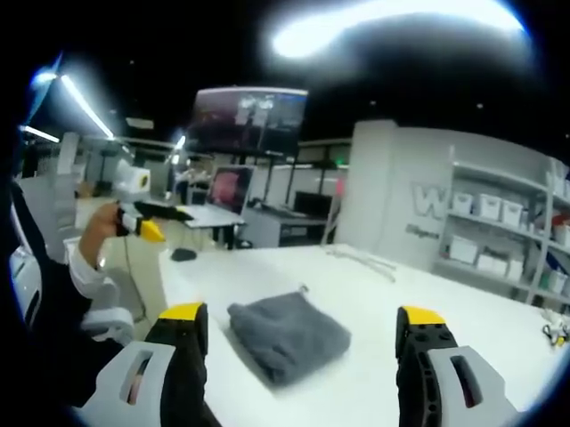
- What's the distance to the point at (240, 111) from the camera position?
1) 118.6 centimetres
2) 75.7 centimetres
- 2
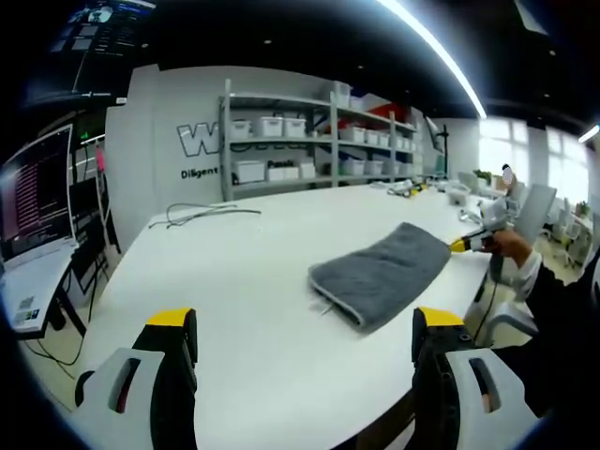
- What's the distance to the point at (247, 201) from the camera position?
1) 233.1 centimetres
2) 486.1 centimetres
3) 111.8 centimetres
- 3
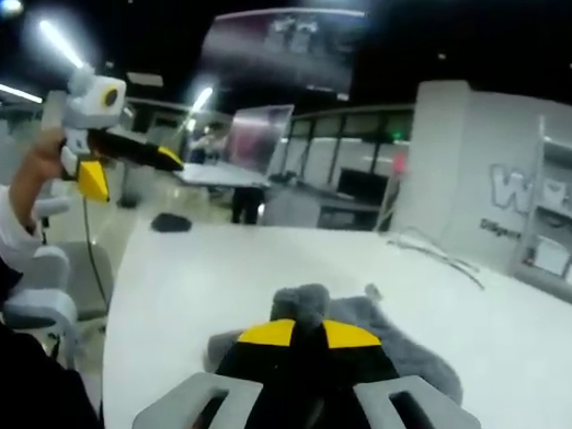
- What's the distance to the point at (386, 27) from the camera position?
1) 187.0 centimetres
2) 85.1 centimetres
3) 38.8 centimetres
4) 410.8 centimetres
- 1
